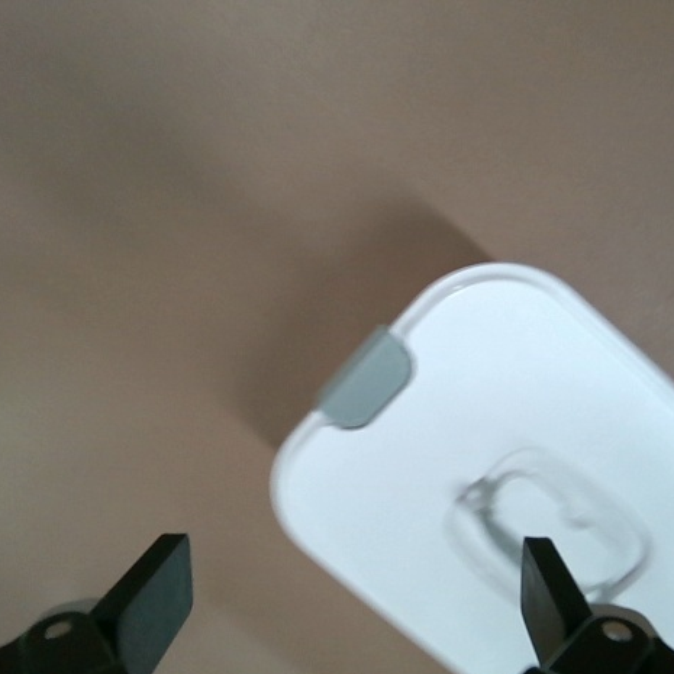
lateral delta fingertips to the glossy white plastic lid at x=529, y=423 93 millimetres to the right
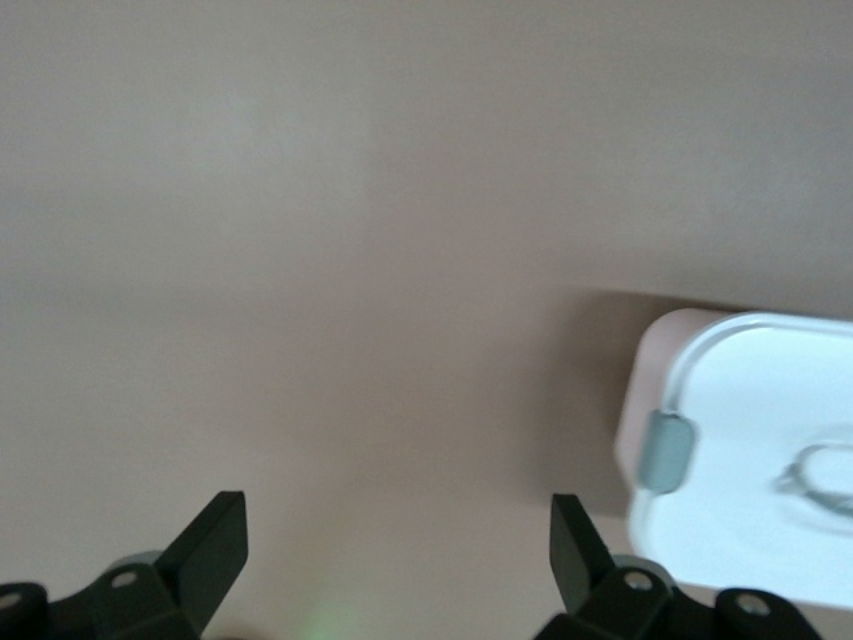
lateral delta fingertips to the lid at x=751, y=430 257 millimetres to the right
